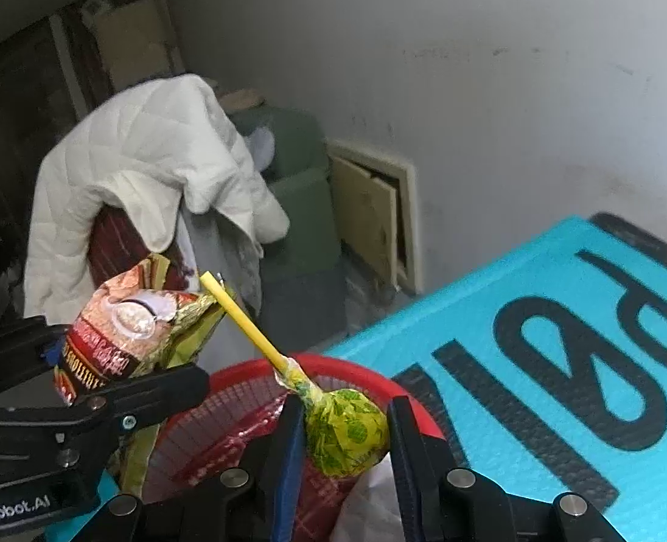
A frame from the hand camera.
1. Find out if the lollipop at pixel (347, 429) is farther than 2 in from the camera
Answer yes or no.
yes
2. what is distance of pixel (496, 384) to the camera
approx. 9.3 in
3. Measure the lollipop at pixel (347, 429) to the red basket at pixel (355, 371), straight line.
approx. 4.0 in
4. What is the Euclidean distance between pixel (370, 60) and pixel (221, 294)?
approx. 31.3 in
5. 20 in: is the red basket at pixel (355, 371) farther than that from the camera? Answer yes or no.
no
